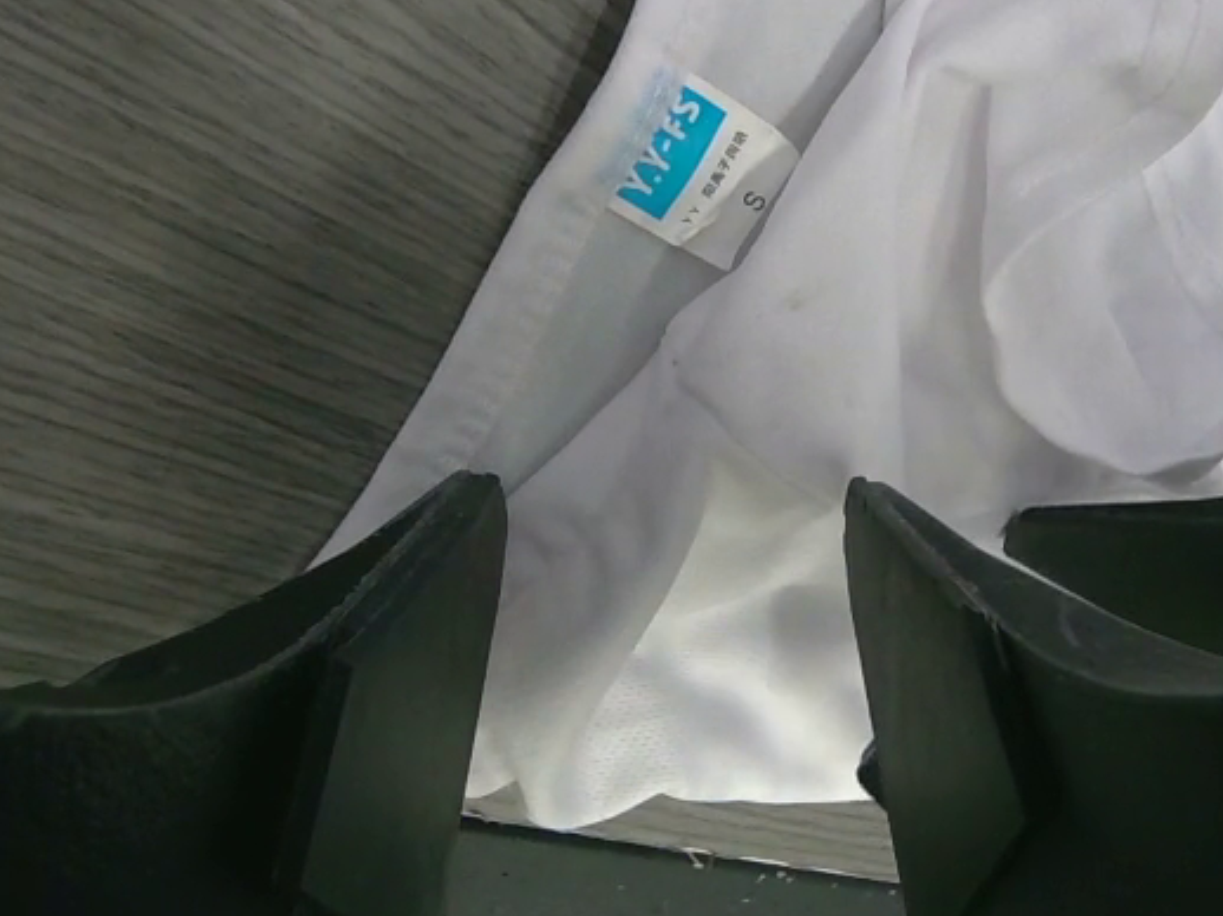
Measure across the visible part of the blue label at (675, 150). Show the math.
Real size ≈ 2.1 cm
Edge pixels: (638, 209), (708, 100)
Size in pixels = sqrt((708 - 638)^2 + (209 - 100)^2) = 130 px
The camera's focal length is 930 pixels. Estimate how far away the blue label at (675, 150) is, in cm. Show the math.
Depth = focal length * real size / size in pixels = 930 * 2.1 / 130 = 15.0 cm
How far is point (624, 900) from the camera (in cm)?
20.7
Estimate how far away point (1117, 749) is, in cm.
5.9
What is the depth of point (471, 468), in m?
0.155
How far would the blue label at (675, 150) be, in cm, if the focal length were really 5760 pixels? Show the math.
Depth = focal length * real size / size in pixels = 5760 * 2.1 / 130 = 93.0 cm
